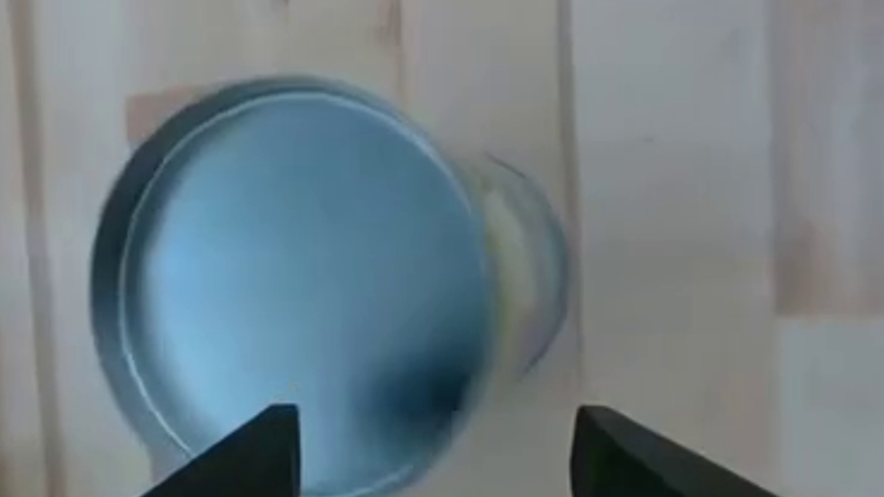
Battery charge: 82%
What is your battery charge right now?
82%
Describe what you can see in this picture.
A blurry, round object with a shiny blue-grey top stands on a light wooden surface, with two dark gripper fingers at the bottom edge.
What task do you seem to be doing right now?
I seem to be reaching down to grasp a round object with a metallic top.
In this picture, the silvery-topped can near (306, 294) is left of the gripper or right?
left
